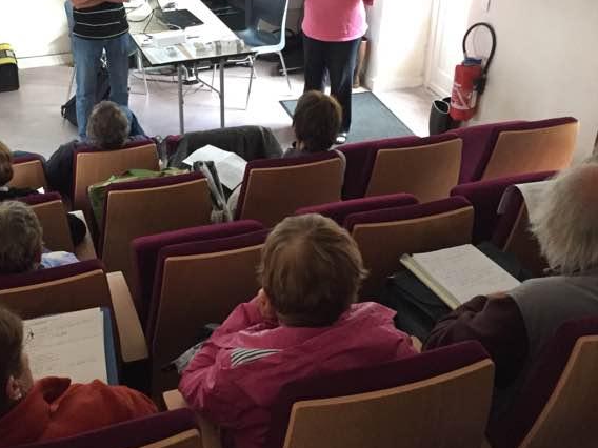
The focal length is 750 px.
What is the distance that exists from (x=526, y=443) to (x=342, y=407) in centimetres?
56

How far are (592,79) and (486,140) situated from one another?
44.5 inches

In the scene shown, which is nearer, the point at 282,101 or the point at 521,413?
the point at 521,413

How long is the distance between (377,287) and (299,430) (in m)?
1.10

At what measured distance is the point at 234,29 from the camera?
645cm

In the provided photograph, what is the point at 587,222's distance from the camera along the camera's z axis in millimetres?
1852

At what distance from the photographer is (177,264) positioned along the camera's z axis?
6.92 feet

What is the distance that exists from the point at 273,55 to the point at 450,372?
212 inches

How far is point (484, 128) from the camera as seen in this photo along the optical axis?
11.9 ft

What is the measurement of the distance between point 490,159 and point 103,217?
69.5 inches

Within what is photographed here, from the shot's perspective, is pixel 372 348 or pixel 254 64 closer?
pixel 372 348

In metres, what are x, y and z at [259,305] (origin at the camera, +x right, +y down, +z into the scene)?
(-0.10, 0.20, 1.88)

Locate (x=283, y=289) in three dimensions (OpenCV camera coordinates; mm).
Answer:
(-35, 144, 1650)

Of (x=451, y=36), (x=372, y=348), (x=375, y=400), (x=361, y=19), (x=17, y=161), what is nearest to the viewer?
(x=375, y=400)

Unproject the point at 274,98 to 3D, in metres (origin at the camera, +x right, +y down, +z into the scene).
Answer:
(-0.20, -0.99, 5.89)

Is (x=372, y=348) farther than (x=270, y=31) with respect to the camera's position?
No

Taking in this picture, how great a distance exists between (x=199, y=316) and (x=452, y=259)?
0.79 meters

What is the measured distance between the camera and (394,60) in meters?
6.02

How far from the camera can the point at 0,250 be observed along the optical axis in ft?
6.94

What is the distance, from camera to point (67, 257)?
2.47 m

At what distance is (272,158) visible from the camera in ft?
11.0

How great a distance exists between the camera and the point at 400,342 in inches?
66.0

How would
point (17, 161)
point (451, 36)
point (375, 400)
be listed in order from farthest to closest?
point (451, 36) → point (17, 161) → point (375, 400)
